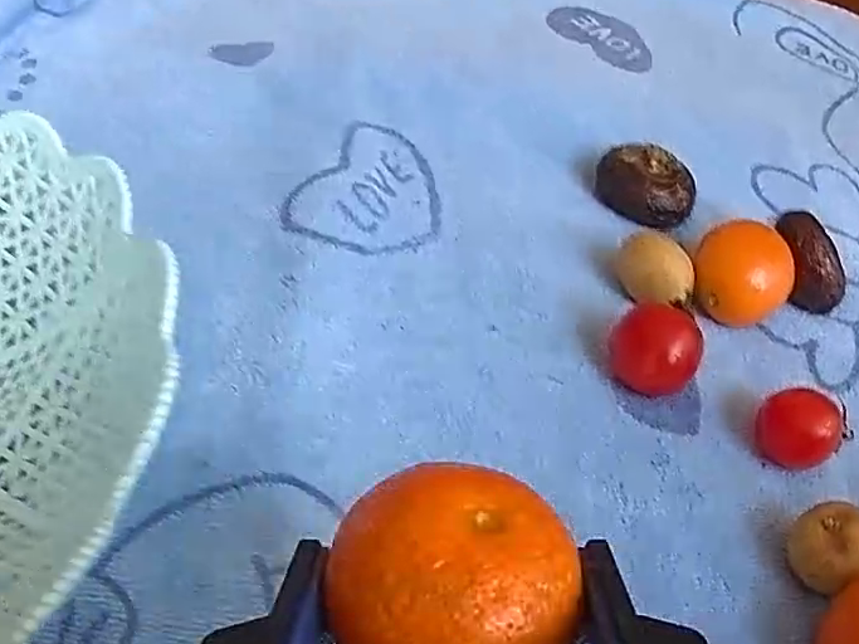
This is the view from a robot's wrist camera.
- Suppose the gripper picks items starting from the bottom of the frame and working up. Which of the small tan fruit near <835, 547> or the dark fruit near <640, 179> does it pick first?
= the small tan fruit
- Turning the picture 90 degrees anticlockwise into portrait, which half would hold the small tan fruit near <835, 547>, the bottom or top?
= top
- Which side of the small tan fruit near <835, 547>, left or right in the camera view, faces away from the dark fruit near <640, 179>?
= right
